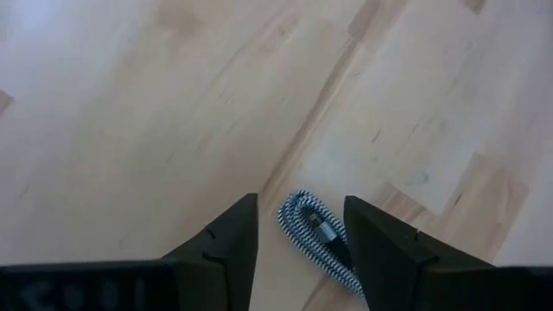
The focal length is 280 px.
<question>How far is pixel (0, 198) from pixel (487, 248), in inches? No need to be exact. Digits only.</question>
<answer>11</answer>
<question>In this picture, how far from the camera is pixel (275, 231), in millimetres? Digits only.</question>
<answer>163</answer>
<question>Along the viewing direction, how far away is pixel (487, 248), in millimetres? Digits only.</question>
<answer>173</answer>
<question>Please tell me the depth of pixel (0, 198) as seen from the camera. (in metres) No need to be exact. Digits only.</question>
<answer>0.15</answer>
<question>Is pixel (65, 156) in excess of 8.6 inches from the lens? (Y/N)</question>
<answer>N</answer>
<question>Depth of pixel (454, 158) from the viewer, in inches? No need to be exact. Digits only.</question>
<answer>7</answer>
